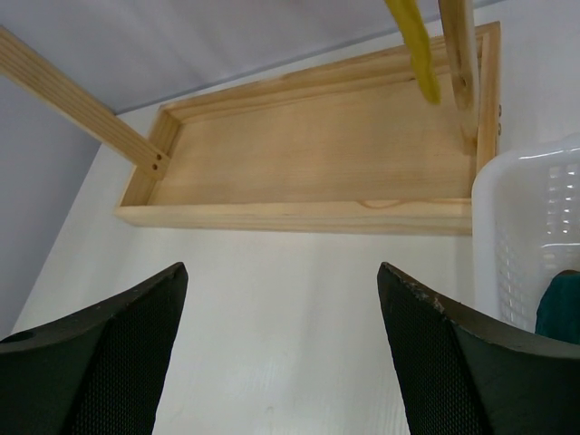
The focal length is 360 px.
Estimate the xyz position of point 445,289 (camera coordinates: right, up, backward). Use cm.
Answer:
(15.0, -6.7, -34.1)

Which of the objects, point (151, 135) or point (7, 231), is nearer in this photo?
point (151, 135)

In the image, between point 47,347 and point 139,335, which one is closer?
point 47,347

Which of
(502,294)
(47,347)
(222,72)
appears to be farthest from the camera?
(222,72)

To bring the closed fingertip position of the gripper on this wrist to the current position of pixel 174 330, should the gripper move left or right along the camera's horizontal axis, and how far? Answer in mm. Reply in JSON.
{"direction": "left", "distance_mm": 40}

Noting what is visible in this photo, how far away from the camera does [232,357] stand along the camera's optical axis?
423mm

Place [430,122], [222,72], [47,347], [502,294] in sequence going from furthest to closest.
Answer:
[222,72] > [430,122] > [502,294] > [47,347]

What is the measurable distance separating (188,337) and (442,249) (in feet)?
1.093

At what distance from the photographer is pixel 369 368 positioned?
34.3cm

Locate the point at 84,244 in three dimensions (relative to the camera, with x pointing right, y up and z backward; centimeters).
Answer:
(-40.8, -4.7, -70.0)

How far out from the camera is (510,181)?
26.3 cm

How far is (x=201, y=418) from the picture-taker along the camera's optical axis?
0.408 m

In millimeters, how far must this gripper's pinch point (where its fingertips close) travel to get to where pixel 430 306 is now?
66

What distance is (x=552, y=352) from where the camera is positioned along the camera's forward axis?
0.064 meters

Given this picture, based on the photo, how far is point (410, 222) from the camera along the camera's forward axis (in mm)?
354

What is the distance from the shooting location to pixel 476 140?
0.356 meters

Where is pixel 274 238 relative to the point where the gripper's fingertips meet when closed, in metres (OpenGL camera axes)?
(-0.017, -0.004, -0.322)

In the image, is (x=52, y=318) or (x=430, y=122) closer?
(x=430, y=122)

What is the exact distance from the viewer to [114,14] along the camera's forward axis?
0.645 metres

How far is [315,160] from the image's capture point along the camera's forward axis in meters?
0.490

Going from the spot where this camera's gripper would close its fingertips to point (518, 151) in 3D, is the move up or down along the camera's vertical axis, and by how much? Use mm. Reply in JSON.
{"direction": "up", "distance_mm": 71}

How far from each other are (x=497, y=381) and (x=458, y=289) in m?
0.296

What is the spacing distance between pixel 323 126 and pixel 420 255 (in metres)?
0.240

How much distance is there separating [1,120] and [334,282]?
0.799m

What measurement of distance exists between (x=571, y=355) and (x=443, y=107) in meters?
0.420

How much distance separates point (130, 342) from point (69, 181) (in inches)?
36.23

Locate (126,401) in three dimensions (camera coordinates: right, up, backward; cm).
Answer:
(-4.4, -4.9, -9.5)
